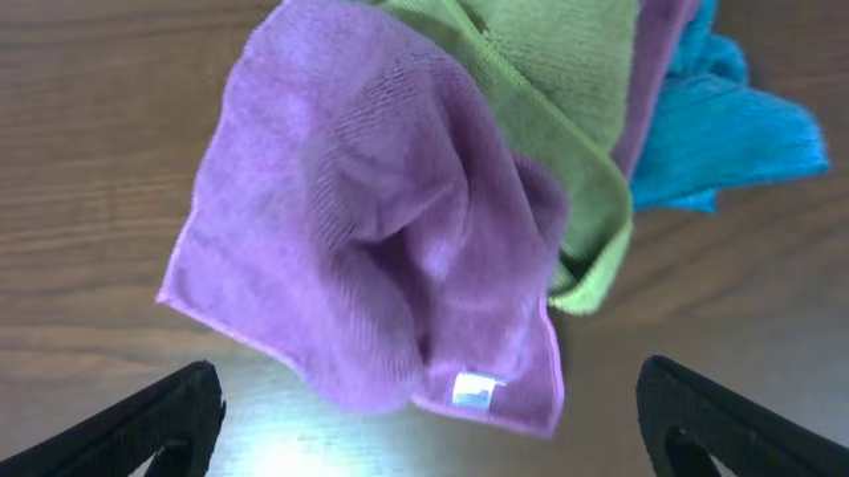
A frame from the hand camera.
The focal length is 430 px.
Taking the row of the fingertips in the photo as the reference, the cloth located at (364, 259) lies above it.
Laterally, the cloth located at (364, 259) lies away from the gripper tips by 2 centimetres left.
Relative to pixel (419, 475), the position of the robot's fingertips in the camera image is higher.
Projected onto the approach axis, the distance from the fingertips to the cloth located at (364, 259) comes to 7 centimetres.
